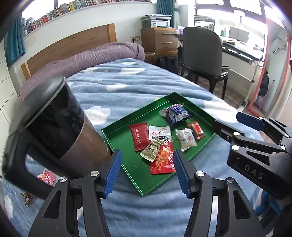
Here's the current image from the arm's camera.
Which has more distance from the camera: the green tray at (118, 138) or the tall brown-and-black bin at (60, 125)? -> green tray
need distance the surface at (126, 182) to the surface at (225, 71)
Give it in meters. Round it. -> 1.35
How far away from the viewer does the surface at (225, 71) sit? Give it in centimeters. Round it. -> 92
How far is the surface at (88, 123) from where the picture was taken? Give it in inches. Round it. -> 7
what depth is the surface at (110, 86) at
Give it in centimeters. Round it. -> 53
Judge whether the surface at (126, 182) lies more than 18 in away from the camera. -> no
